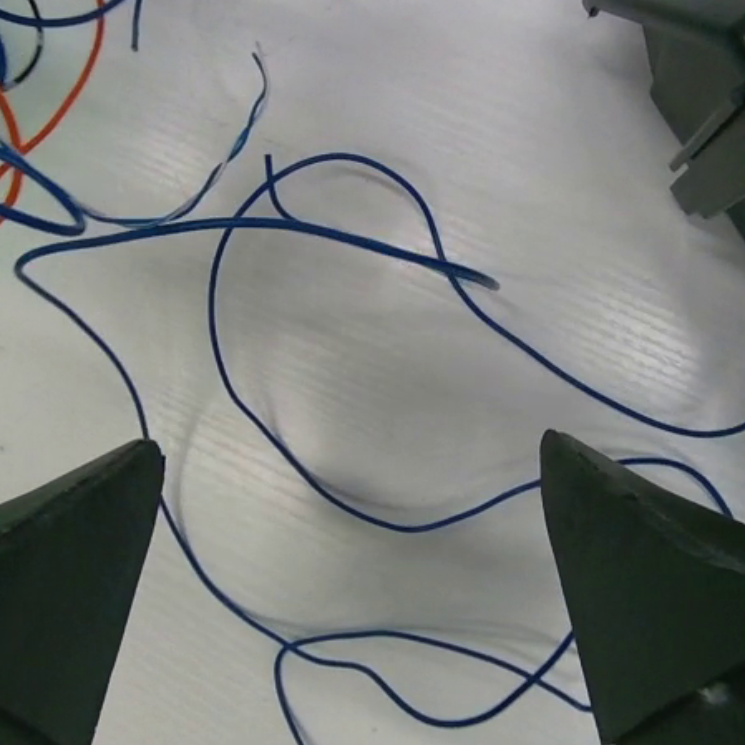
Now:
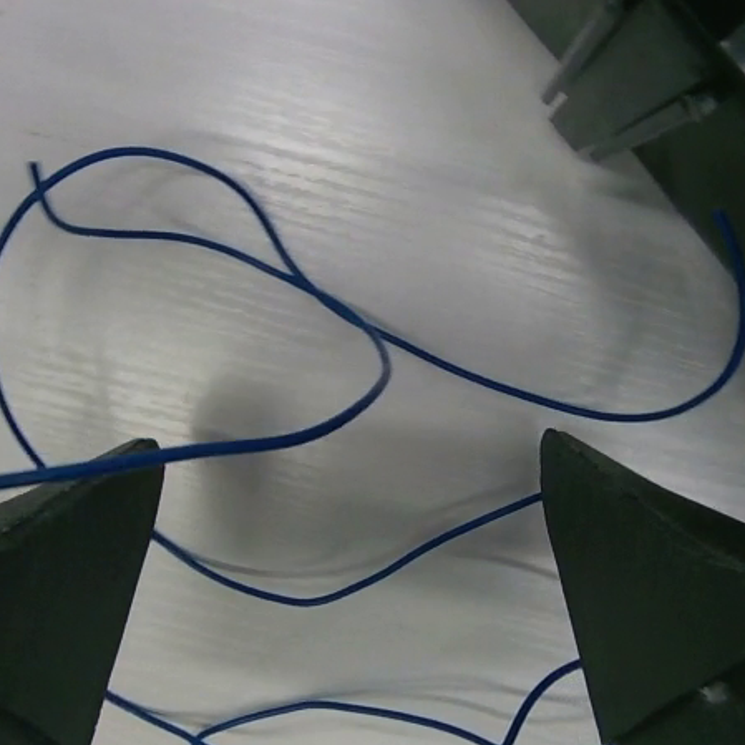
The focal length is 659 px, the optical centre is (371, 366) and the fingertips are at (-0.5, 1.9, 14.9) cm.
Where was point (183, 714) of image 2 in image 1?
[281, 622]
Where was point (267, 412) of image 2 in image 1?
[400, 376]
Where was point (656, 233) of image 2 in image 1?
[744, 290]
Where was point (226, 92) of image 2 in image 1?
[422, 133]
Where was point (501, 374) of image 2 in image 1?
[598, 384]
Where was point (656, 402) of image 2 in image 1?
[723, 424]
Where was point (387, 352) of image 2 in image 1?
[507, 348]
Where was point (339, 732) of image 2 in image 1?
[407, 658]
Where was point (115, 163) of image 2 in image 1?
[330, 166]
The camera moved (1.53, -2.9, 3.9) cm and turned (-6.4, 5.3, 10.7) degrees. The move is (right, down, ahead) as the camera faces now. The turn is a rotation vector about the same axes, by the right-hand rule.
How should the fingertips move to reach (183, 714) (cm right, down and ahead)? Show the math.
Match in image 1: (281, 622)
Lens distortion: small
With the camera's turn undone = (281, 622) rotated by (6.4, -5.3, -10.7) degrees = (264, 561)
Parallax in y = 561 - 714 = -153 px
Pixels from centre = 561 - 366 = 195 px
Depth = (focal length · move down - pixels from centre · move ahead) / parallax = (659 · (-2.9) - 195 · 3.9) / (-153) = (-1911.1 - 760.5) / (-153) = -2671.6 / (-153) = 17.5 cm
Right of the camera ≈ -5.1 cm
Down from the camera ≈ 9.4 cm
Offset = (right, down, depth) - fingertips = (-5.1, 9.4, 17.5) - (-0.5, 1.9, 14.9) = (-4.6, 7.5, 2.6) cm
If I closed now, would that point be between the fingertips? no
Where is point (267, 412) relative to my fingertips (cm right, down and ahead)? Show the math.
Match in image 1: (400, 376)
Lens distortion: small
With the camera's turn undone = (400, 376) rotated by (6.4, -5.3, -10.7) degrees = (334, 303)
Parallax in y = 303 - 412 = -109 px
Pixels from centre = 303 - 366 = -63 px
Depth = (focal length · move down - pixels from centre · move ahead) / parallax = (659 · (-2.9) - (-63) · 3.9) / (-109) = (-1911.1 - (-245.7)) / (-109) = -1665.4 / (-109) = 15.3 cm
Right of the camera = (x - centre x) · depth / focal length = (267 - 371) · 15.3 / 659 = -2.4 cm
Down from the camera = (y - centre y) · depth / focal length = (412 - 366) · 15.3 / 659 = 1.1 cm
Offset = (right, down, depth) - fingertips = (-2.4, 1.1, 15.3) - (-0.5, 1.9, 14.9) = (-1.9, -0.8, 0.4) cm
If I closed now, would that point be between the fingertips? maybe
